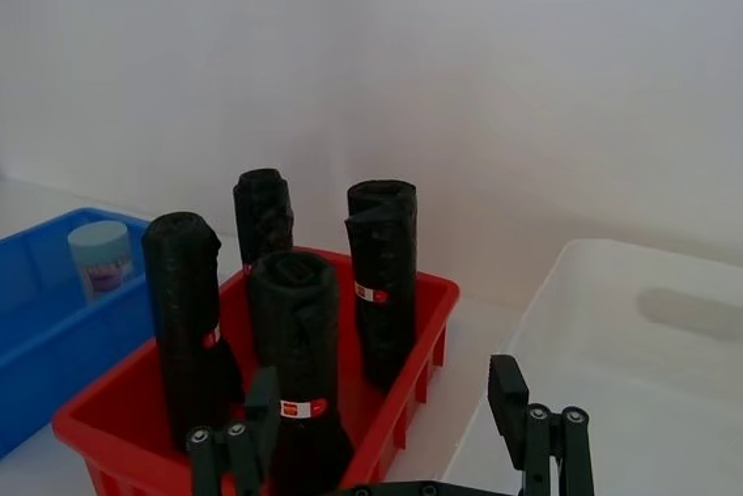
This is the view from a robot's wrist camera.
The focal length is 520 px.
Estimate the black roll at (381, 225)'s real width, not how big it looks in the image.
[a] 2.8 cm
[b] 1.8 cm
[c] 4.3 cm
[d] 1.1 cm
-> [c] 4.3 cm
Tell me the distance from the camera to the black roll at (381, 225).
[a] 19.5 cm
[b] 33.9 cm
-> [b] 33.9 cm
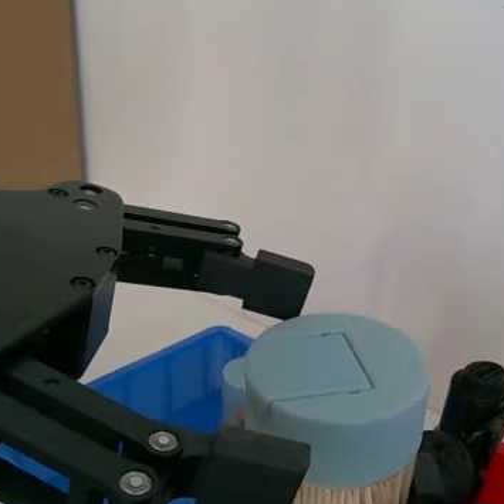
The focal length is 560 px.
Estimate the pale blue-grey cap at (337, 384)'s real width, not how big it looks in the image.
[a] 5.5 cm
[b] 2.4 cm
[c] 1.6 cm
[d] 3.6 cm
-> [d] 3.6 cm
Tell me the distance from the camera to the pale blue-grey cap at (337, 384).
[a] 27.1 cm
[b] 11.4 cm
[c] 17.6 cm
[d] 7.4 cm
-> [b] 11.4 cm
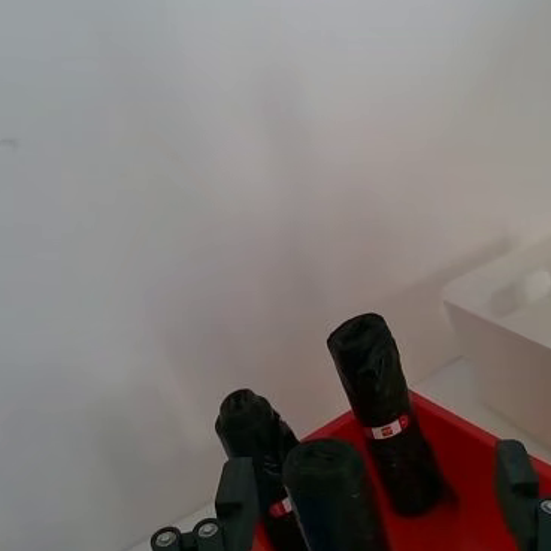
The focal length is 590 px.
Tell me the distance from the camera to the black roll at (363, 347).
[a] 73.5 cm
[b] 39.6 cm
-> [b] 39.6 cm
